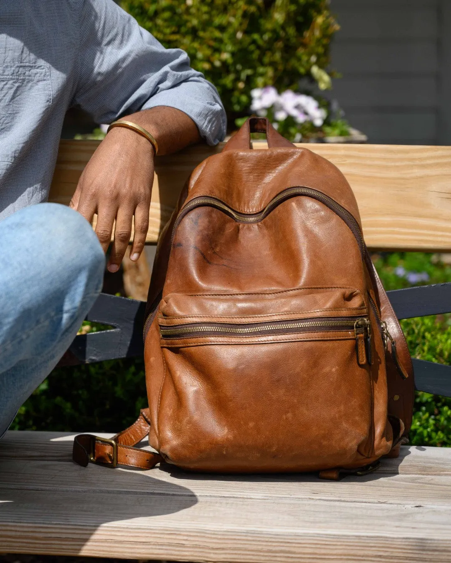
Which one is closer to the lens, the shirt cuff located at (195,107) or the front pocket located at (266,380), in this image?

That would be the front pocket.

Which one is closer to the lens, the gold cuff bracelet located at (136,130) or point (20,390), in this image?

That would be point (20,390).

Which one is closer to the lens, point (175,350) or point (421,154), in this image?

That would be point (175,350).

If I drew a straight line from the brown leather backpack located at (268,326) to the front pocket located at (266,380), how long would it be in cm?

Roughly 6.3 centimetres in a straight line.

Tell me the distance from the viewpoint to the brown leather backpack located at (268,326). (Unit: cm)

That's 106.1 centimetres.

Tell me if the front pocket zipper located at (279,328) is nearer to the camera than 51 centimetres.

no

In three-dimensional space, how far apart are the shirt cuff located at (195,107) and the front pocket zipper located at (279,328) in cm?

Roughly 37.2 centimetres in a straight line.

